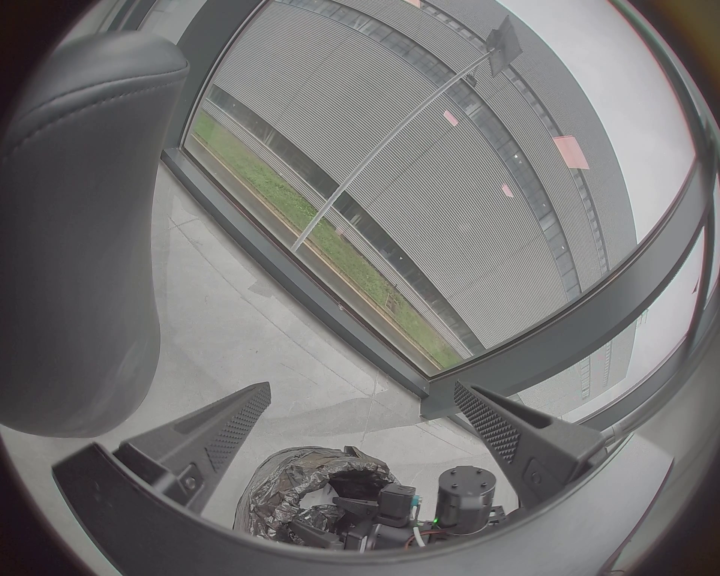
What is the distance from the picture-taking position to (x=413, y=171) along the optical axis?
411 mm

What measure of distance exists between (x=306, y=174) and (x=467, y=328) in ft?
2.27

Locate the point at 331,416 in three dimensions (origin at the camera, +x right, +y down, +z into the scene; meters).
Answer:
(-0.075, 0.337, 0.455)

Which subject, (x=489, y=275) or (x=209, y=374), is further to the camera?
(x=489, y=275)

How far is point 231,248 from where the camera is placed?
1.711 feet

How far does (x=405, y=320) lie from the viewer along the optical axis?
64.8 centimetres

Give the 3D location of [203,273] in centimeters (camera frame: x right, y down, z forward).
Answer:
(-40.5, -3.8, 42.0)

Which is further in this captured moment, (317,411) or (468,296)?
(468,296)

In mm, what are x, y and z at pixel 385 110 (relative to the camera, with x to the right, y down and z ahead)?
(59, -412, 347)

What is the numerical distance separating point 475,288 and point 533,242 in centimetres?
21.4

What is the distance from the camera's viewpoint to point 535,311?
1.663 ft

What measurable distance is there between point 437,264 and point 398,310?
7.97 inches

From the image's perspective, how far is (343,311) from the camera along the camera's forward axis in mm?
654

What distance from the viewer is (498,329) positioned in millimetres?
575

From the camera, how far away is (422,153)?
1.261ft

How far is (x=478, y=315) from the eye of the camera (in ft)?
1.86

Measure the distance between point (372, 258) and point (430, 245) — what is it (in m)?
0.17

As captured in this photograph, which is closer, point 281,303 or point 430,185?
point 430,185

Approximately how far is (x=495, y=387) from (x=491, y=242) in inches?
18.70

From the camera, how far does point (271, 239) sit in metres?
0.60

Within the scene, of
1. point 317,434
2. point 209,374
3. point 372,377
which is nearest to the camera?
point 209,374

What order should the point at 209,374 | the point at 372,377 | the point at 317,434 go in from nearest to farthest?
1. the point at 209,374
2. the point at 317,434
3. the point at 372,377

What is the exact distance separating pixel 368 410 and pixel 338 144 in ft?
2.46
